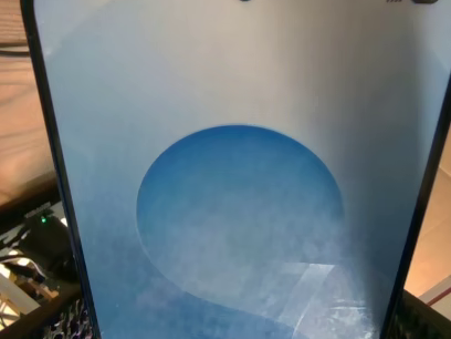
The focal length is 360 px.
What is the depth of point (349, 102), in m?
0.067
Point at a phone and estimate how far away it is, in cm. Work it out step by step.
Position in the image: (250, 95)
Edges: (59, 178), (433, 178)
Size in pixels = 433 − 59 = 374 px
Physical size ≈ 7.7 cm
Distance = focal length × physical size ÷ size in pixels = 360 × 7.7 ÷ 374 = 7.4 cm
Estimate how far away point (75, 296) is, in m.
0.085
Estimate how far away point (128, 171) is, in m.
0.075
